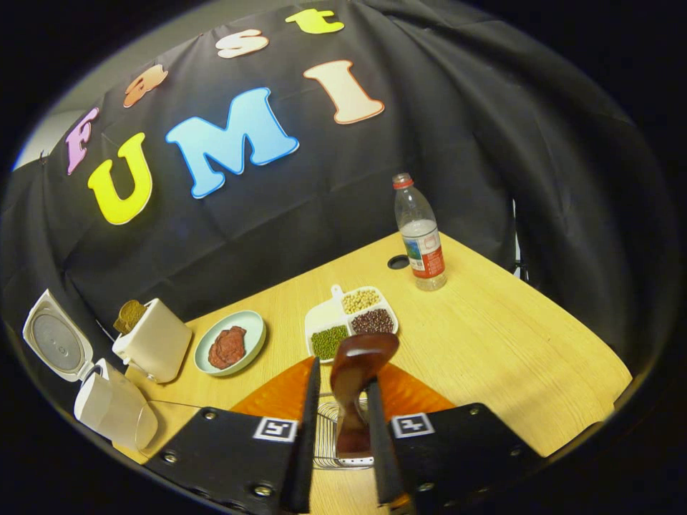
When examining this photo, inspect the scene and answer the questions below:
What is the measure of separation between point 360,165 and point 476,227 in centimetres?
40.6

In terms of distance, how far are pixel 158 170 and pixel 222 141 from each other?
0.793ft

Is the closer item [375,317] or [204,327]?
[375,317]

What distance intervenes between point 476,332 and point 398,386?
22.5 cm

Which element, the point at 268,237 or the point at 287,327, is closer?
the point at 287,327

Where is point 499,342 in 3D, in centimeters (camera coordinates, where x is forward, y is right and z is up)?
(22.9, 20.4, -12.4)

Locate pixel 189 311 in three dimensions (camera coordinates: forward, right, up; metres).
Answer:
(0.694, -0.570, -0.226)

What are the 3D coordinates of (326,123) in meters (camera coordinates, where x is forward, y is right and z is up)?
(0.550, -0.045, 0.434)

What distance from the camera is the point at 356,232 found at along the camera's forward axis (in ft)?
2.250

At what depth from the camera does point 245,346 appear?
1.326 feet

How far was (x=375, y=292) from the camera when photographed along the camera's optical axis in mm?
415

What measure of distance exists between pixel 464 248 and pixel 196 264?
758mm

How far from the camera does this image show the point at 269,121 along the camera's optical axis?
520mm

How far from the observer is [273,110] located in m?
0.508

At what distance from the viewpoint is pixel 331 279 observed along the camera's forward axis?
52.8cm

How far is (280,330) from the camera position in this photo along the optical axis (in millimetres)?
423

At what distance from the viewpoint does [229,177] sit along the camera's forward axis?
55.9 centimetres

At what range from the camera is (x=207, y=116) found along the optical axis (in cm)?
46.9

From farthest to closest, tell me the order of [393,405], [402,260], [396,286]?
1. [402,260]
2. [396,286]
3. [393,405]

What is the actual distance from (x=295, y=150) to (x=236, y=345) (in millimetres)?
574

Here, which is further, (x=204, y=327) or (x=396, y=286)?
(x=204, y=327)

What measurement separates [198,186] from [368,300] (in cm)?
58.9

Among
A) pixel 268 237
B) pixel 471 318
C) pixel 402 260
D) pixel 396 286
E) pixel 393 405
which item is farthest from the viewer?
pixel 268 237
